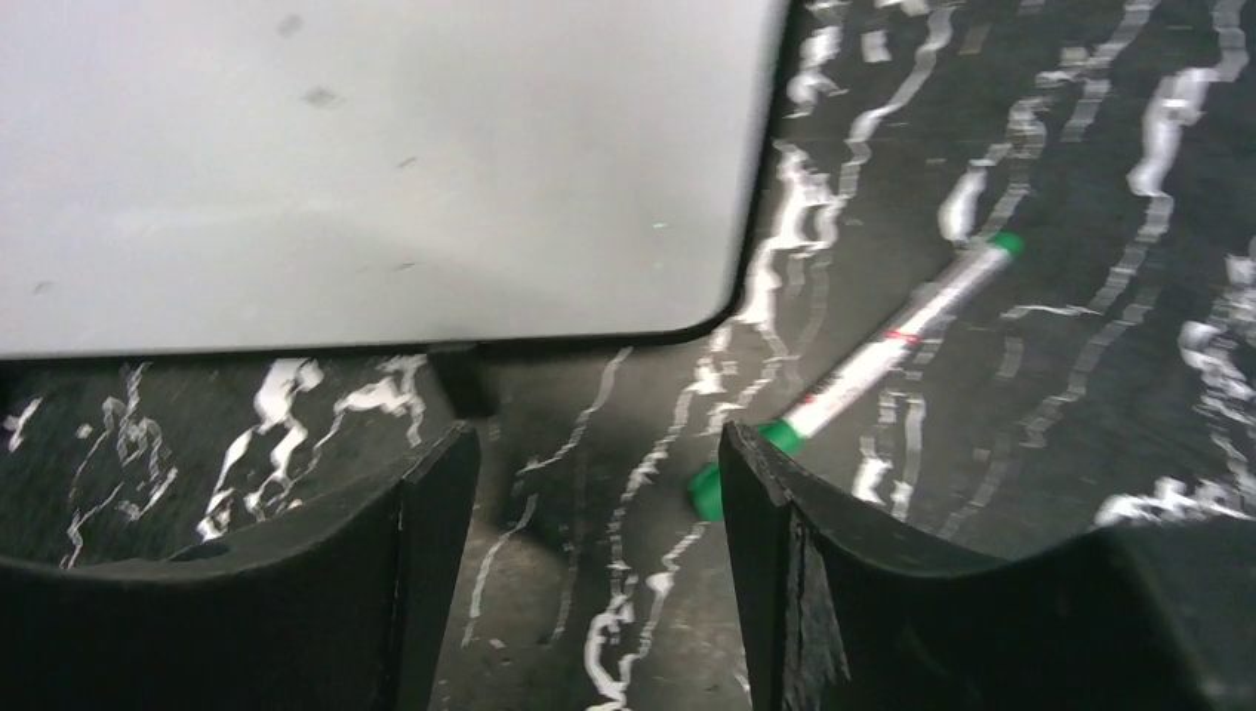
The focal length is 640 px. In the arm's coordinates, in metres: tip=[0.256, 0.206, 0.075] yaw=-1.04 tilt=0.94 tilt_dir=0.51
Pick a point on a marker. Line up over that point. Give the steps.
Marker: pixel (961, 280)
Spot straight below the gripper: (598, 428)
Error right in the image ≈ 0.123 m
Error up in the image ≈ 0.048 m
Image right, in the arm's axes = (cos(yaw), sin(yaw)) = (cos(-1.04), sin(-1.04)) = (0.506, -0.862)
Image up, in the arm's axes = (-sin(yaw), cos(yaw)) = (0.862, 0.506)
Move = error right × image right + error up × image up = 0.123 × (0.506, -0.862) + 0.048 × (0.862, 0.506) = (0.104, -0.082) m
New position = tip + move = (0.256, 0.206) + (0.104, -0.082) = (0.360, 0.124) m
Length of the move = √(0.104² + (-0.082)²) = 0.132 m
Lined up before moving (within 0.02 m)? 0.132 ≥ 0.02, so no
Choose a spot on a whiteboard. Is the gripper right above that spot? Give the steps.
Whiteboard: pixel (307, 171)
Spot straight below the gripper: (598, 428)
Error right in the image ≈ -0.061 m
Error up in the image ≈ 0.058 m
Image right, in the arm's axes = (cos(yaw), sin(yaw)) = (cos(-1.04), sin(-1.04)) = (0.506, -0.862)
Image up, in the arm's axes = (-sin(yaw), cos(yaw)) = (0.862, 0.506)
Move = error right × image right + error up × image up = -0.061 × (0.506, -0.862) + 0.058 × (0.862, 0.506) = (0.019, 0.082) m
New position = tip + move = (0.256, 0.206) + (0.019, 0.082) = (0.275, 0.288) m
Length of the move = √(0.019² + 0.082²) = 0.084 m
Lined up (within 0.02 m)? 0.084 ≥ 0.02, so no
